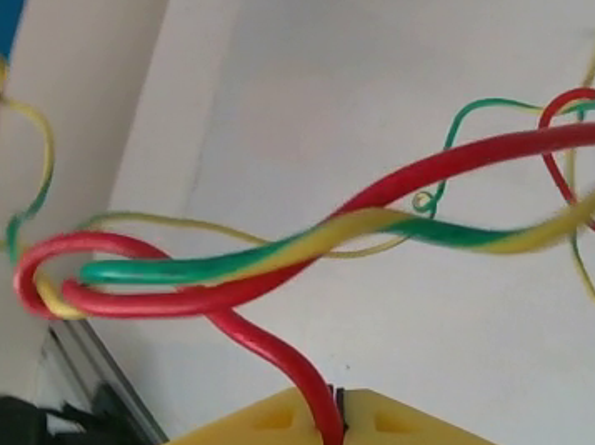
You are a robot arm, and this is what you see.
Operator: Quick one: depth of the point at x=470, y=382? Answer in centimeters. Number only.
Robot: 30.4
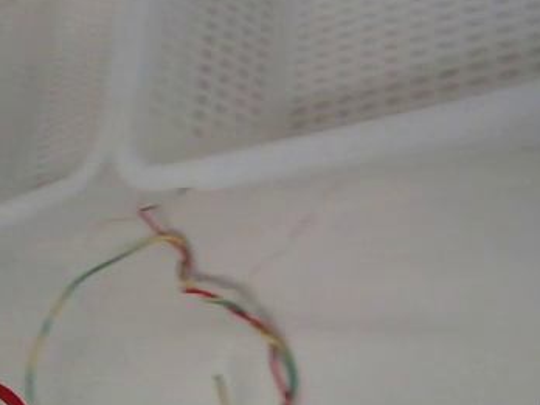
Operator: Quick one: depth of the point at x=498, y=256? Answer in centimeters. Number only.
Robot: 29.2
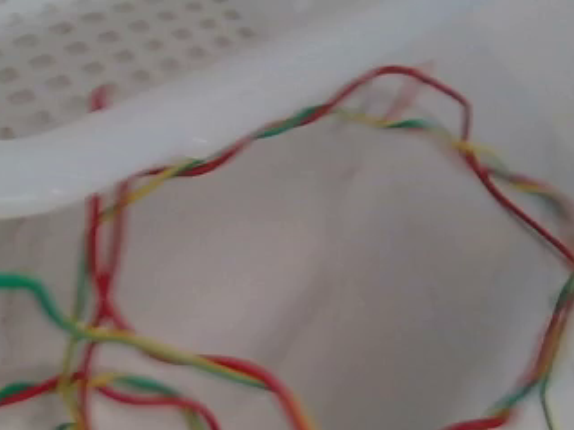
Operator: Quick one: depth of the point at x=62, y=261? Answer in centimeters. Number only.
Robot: 22.3
